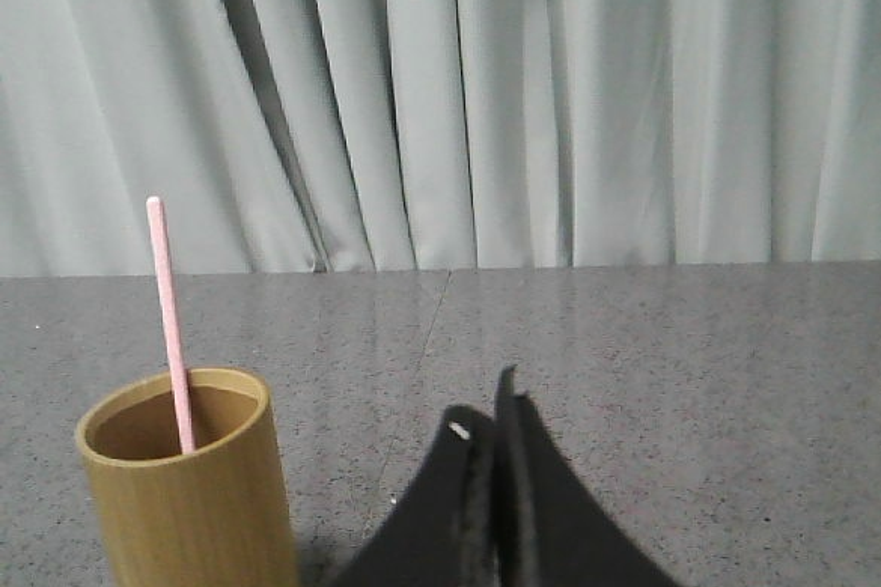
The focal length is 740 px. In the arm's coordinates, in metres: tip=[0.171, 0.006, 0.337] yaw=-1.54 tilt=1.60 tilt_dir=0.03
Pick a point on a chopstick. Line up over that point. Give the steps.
Chopstick: at (169, 321)
Spot straight below the gripper: below the image
Gap right in the image ≈ -0.163 m
Gap up in the image ≈ 0.232 m
Image right, in the arm's axes = (cos(yaw), sin(yaw)) = (cos(-1.54), sin(-1.54)) = (0.031, -1.000)
Image up, in the arm's axes = (-sin(yaw), cos(yaw)) = (1.000, 0.031)
Move = gap right × image right + gap up × image up = -0.163 × (0.031, -1.000) + 0.232 × (1.000, 0.031) = (0.227, 0.170) m
New position = tip + move = (0.171, 0.006) + (0.227, 0.170) = (0.398, 0.176) m
Distance to move = √(0.227² + 0.170²) = 0.284 m
Lined up before the move (within 0.02 m)? 0.284 ≥ 0.02, so no
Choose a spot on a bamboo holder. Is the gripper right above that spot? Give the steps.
Bamboo holder: at (195, 507)
Spot straight below the gripper: below the image
Gap right in the image ≈ -0.134 m
Gap up in the image ≈ 0.156 m
Image right, in the arm's axes = (cos(yaw), sin(yaw)) = (cos(-1.54), sin(-1.54)) = (0.031, -1.000)
Image up, in the arm's axes = (-sin(yaw), cos(yaw)) = (1.000, 0.031)
Move = gap right × image right + gap up × image up = -0.134 × (0.031, -1.000) + 0.156 × (1.000, 0.031) = (0.152, 0.139) m
New position = tip + move = (0.171, 0.006) + (0.152, 0.139) = (0.323, 0.145) m
Distance to move = √(0.152² + 0.139²) = 0.206 m
Lined up (within 0.02 m)? 0.206 ≥ 0.02, so no
